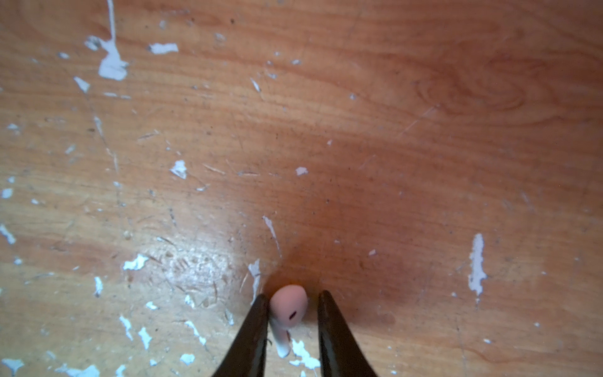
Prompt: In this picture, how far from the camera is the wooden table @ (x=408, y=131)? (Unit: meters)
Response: 0.088 m.

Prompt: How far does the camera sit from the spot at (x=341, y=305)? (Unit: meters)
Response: 0.100 m.

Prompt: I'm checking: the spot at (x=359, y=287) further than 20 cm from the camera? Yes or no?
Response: No.

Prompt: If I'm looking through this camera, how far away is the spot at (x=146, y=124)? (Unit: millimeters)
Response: 85 mm.

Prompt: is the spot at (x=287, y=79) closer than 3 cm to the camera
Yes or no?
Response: No.

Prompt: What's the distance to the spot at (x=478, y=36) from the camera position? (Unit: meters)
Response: 0.083 m.

